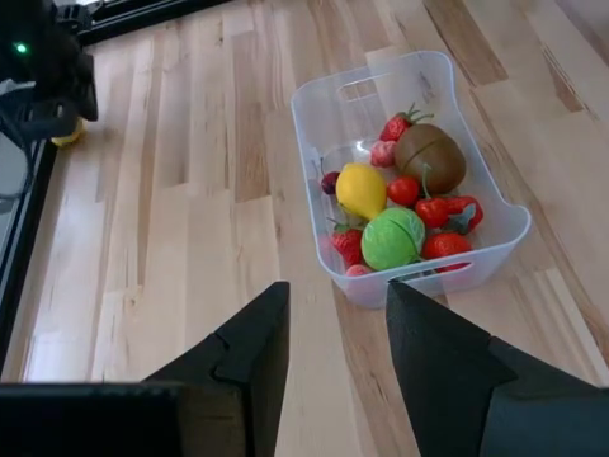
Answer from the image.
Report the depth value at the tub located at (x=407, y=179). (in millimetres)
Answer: about 337 millimetres
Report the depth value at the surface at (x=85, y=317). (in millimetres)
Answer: about 385 millimetres
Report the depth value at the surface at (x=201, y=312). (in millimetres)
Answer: about 361 millimetres
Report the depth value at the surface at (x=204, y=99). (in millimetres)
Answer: about 505 millimetres
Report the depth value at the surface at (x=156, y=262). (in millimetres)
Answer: about 400 millimetres
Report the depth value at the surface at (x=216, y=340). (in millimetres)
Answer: about 71 millimetres
